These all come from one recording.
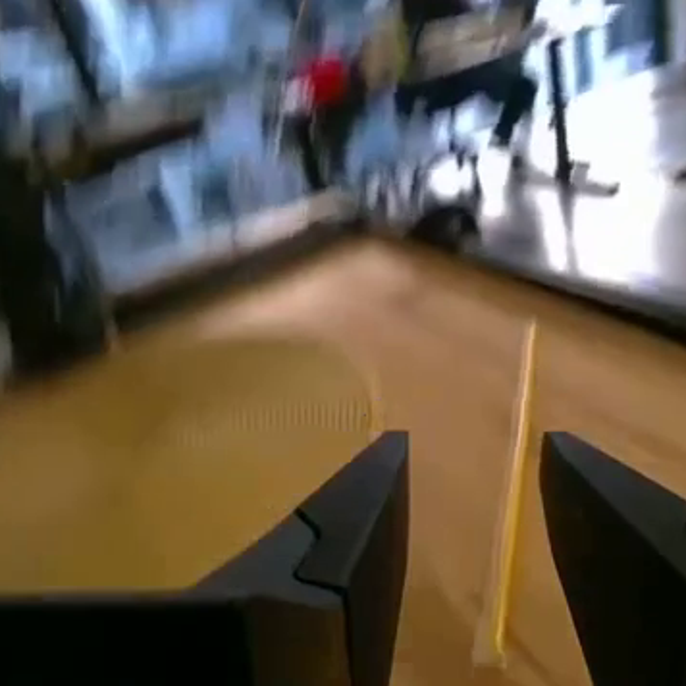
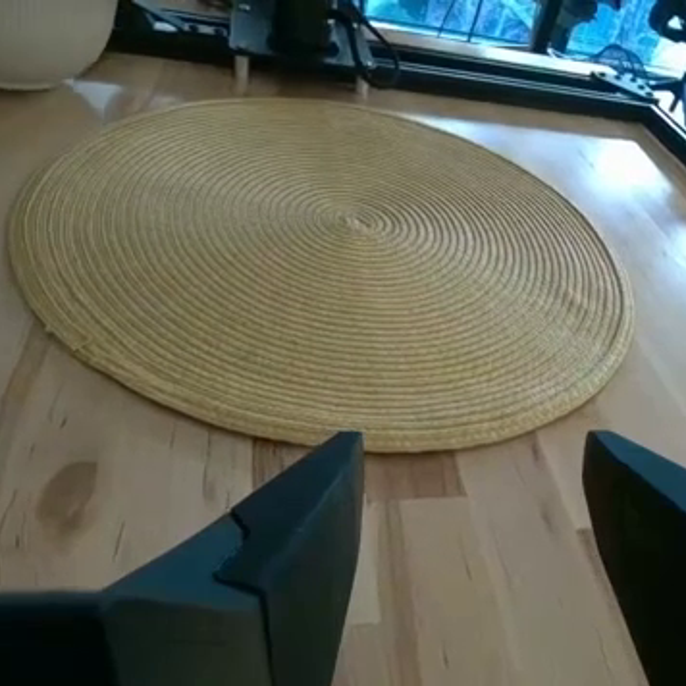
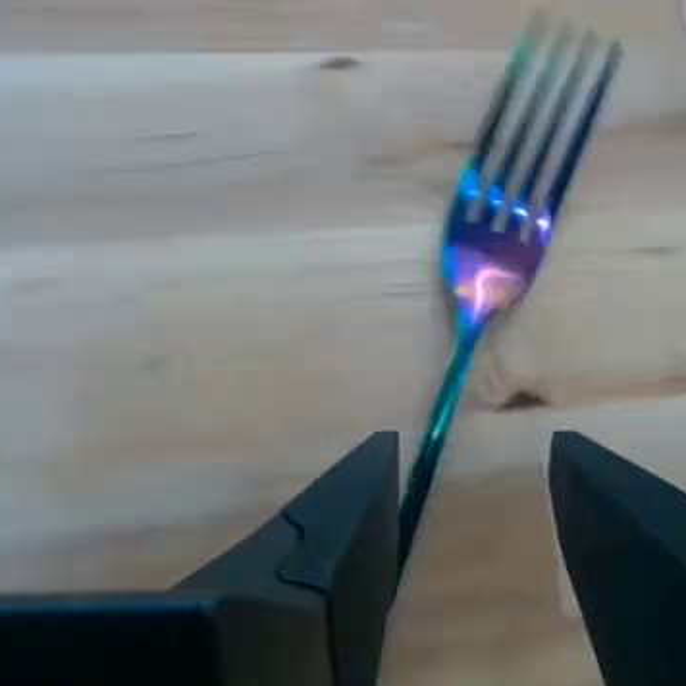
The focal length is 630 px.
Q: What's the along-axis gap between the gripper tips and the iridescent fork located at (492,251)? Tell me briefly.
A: Estimated 4.8 centimeters.
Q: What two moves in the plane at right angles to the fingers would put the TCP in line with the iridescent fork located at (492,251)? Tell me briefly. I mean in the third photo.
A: Move the gripper 0.5 centimeters right and 2.6 centimeters up.
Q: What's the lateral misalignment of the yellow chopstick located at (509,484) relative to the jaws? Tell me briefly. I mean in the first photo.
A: Estimate: 3.5 centimeters right.
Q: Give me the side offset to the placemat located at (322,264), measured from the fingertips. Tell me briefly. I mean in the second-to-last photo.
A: Best guess: 6.6 centimeters left.
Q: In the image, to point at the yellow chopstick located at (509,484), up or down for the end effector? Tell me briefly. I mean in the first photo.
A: Nudge it down.
